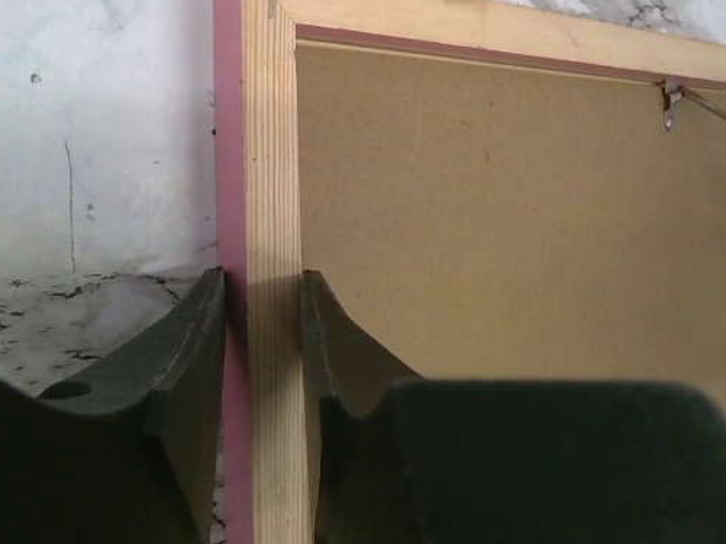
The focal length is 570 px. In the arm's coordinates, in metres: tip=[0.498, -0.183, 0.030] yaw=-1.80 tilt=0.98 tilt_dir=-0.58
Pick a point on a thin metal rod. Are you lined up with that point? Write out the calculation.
Thin metal rod: pixel (689, 95)
Where the gripper would land if it went straight down: (264, 283)
Offset right in the picture ≈ 0.191 m
Offset up in the picture ≈ 0.069 m
Picture right, in the arm's axes = (cos(yaw), sin(yaw)) = (cos(-1.80), sin(-1.80)) = (-0.227, -0.974)
Picture up, in the arm's axes = (-sin(yaw), cos(yaw)) = (0.974, -0.227)
Move = offset right × picture right + offset up × picture up = 0.191 × (-0.227, -0.974) + 0.069 × (0.974, -0.227) = (0.024, -0.202) m
New position = tip + move = (0.498, -0.183) + (0.024, -0.202) = (0.522, -0.385) m
Distance to move = √(0.024² + (-0.202)²) = 0.203 m
Lined up (within 0.02 m)? 0.203 ≥ 0.02, so no
